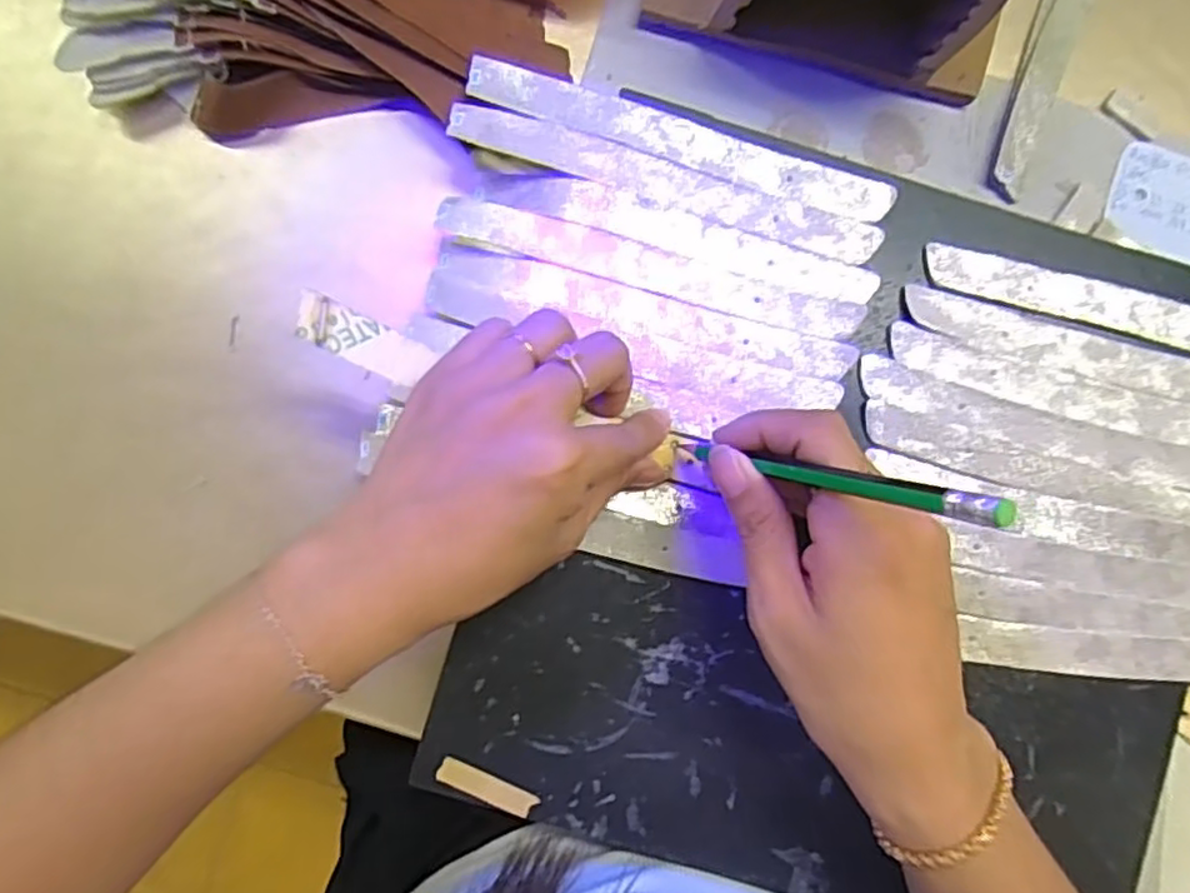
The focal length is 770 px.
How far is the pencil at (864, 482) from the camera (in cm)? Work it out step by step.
Edges: (682, 450), (1016, 514)
Physical size parallel to the image plane: about 10.9 cm
Apparent size = sqrt((1016 - 682)^2 + (514 - 450)^2) = 340 px
Distance from the camera = focal length * physical size / apparent size = 770 * 10.9 / 340 = 24.7 cm
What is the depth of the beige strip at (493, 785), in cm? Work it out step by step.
Edges: (438, 767), (531, 809)
Physical size parallel to the image plane: about 4.2 cm
Apparent size = sqrt((531 - 438)^2 + (809 - 767)^2) = 102 px
Distance from the camera = focal length * physical size / apparent size = 770 * 4.2 / 102 = 31.7 cm
